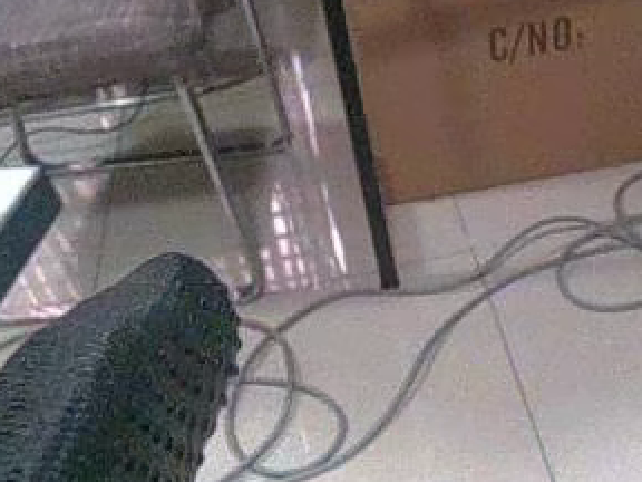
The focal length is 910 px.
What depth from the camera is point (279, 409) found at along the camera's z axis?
110.2 cm

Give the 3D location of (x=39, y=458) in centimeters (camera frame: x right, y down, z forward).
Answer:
(-1.9, 1.5, 6.6)

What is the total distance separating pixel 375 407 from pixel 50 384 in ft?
3.357

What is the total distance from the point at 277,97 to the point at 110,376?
1.431 meters

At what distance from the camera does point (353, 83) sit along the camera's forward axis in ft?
3.425

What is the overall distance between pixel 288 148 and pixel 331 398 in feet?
1.755

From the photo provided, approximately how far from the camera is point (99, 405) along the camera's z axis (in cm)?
7.2

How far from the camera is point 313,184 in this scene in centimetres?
142.3

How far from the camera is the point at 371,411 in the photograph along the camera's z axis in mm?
1072

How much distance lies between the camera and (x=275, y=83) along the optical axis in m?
1.475

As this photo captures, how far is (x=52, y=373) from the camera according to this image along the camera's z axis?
7.5cm

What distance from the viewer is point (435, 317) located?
1.163 metres

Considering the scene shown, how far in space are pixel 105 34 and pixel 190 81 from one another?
0.103 metres

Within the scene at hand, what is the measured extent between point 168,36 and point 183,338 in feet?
3.232

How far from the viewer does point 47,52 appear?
1043 millimetres

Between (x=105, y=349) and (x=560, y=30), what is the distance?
118.2cm

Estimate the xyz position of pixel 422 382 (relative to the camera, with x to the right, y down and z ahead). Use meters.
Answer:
(0.124, 0.171, 1.090)

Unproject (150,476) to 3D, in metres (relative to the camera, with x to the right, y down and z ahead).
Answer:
(-0.014, 0.020, 0.081)
